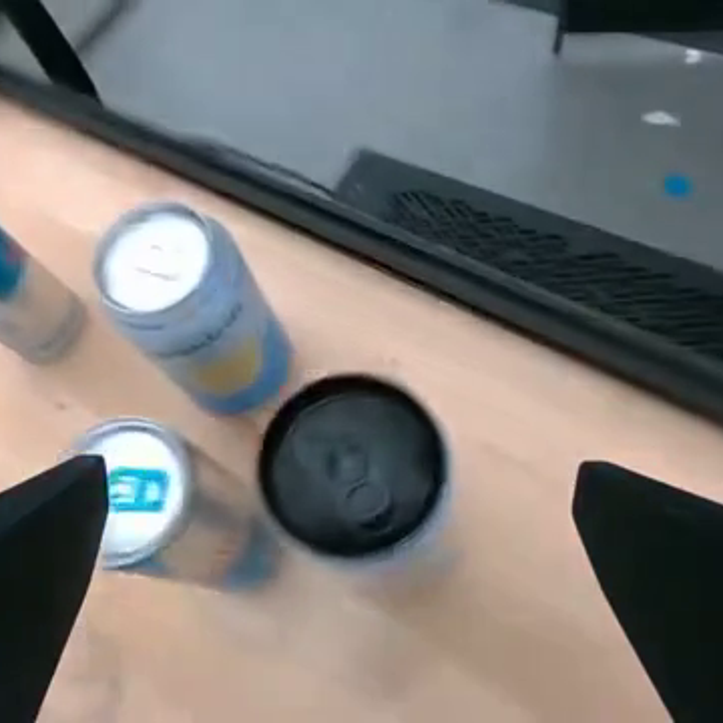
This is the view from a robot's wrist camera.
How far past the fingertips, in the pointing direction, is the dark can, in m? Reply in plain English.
About 0.07 m, forward only.
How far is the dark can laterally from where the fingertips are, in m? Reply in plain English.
0.01 m right.
